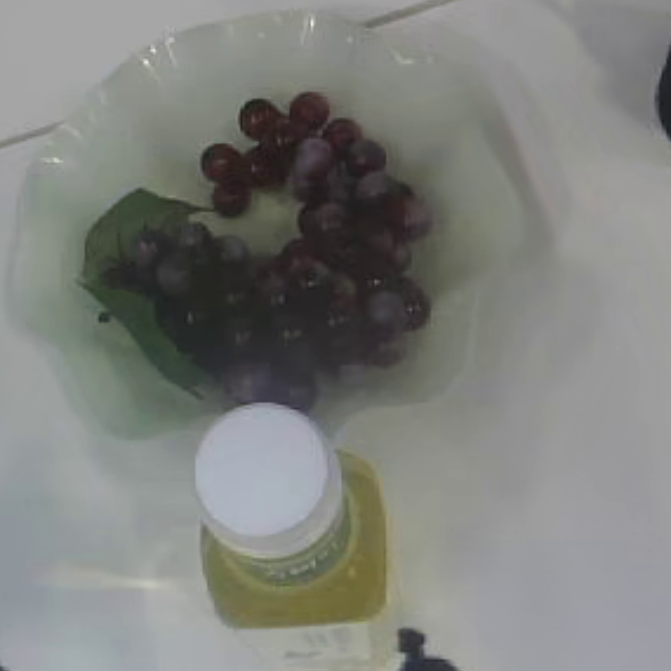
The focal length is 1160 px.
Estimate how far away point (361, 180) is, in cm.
51.0
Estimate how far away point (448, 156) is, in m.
0.517
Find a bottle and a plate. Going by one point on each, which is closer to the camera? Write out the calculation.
Bottle: at (295, 512), depth ≈ 30.6 cm
Plate: at (137, 135), depth ≈ 55.6 cm
Comparison: 30.6 < 55.6
Closer to the camera: bottle
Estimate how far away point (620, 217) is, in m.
0.531
